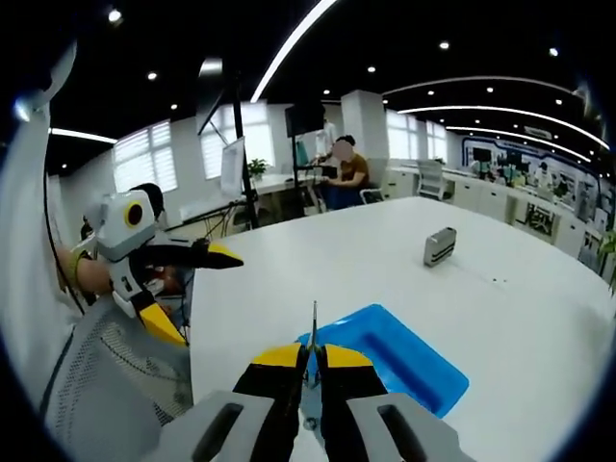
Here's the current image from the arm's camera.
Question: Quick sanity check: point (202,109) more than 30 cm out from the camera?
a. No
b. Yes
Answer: b.

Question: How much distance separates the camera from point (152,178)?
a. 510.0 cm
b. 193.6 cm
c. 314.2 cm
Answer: c.

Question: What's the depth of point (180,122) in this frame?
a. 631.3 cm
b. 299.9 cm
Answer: b.

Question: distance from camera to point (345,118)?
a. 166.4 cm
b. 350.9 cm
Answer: b.

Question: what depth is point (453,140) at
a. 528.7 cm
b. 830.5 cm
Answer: a.

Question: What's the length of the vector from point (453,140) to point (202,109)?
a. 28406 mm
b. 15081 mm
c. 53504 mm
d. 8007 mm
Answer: d.

